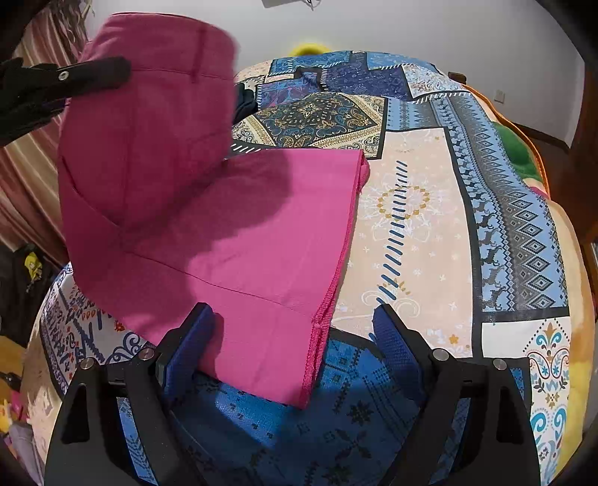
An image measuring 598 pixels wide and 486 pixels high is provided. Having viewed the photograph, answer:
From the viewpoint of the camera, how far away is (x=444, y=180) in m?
0.194

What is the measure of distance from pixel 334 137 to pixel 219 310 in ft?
0.894

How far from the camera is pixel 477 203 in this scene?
0.485ft

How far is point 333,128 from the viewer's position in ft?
0.971

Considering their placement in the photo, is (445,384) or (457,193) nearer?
(445,384)

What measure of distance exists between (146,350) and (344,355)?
0.097 m

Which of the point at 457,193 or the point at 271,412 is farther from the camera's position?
the point at 457,193

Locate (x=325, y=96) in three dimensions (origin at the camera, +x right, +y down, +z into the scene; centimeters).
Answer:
(5.7, -26.3, 33.5)

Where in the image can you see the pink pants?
(262,239)

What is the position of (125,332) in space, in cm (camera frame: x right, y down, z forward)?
(-9.0, 4.5, 9.4)

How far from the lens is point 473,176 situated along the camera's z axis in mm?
183

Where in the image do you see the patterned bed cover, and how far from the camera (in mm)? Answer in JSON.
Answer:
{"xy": [430, 224], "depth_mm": 168}

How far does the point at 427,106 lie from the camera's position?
0.988ft

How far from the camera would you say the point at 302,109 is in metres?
0.324

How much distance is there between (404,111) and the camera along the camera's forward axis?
0.994 feet

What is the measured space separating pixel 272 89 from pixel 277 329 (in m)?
0.633

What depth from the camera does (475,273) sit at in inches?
4.91

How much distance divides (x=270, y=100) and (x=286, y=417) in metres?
0.646

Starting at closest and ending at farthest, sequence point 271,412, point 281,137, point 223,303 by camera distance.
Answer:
1. point 271,412
2. point 223,303
3. point 281,137
